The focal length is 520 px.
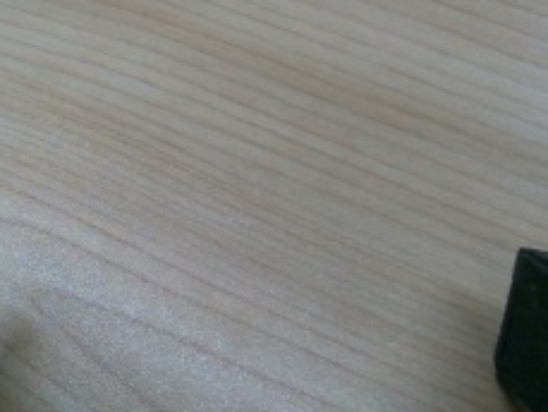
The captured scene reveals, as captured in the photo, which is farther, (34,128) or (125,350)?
(34,128)

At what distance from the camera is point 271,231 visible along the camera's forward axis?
10.9 centimetres

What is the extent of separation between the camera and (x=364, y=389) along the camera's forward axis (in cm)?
9.6

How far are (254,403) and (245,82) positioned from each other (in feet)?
0.246

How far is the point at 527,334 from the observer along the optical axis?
0.083 m

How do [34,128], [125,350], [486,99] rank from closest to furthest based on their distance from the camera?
[125,350] < [34,128] < [486,99]

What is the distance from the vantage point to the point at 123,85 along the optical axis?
0.124 m

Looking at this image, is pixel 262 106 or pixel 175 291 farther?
pixel 262 106

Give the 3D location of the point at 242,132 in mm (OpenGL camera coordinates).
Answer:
(-8, 17, -121)

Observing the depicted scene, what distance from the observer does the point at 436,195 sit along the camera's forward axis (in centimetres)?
11.9

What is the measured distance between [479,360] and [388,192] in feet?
0.124

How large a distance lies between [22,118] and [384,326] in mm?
91

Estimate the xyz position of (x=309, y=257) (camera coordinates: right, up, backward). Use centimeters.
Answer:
(0.7, -1.0, -10.7)

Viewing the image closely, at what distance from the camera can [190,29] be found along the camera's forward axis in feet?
0.444

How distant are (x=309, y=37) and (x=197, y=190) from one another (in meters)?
0.055

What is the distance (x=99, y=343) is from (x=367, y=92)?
8.5 centimetres

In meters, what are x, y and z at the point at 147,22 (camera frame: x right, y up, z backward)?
(-0.033, 0.048, -0.135)

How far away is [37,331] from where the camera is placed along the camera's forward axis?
0.092 metres

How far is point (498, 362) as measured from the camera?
100mm

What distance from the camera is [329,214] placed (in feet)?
0.371

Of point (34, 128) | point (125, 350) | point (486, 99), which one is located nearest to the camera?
point (125, 350)

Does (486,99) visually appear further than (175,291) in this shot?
Yes
